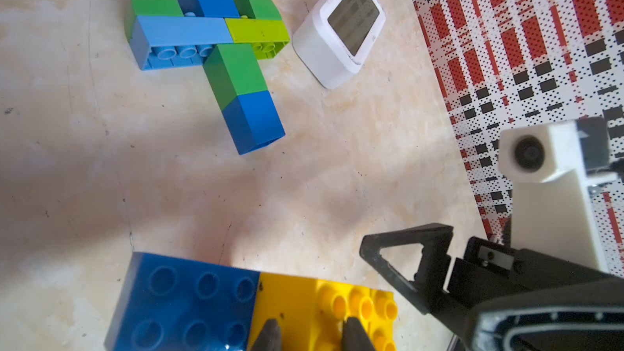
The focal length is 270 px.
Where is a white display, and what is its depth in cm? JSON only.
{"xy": [338, 31], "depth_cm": 28.0}
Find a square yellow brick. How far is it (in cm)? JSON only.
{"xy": [309, 305], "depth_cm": 9.3}
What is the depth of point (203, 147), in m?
0.213
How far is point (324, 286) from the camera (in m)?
0.096
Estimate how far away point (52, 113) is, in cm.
15.8
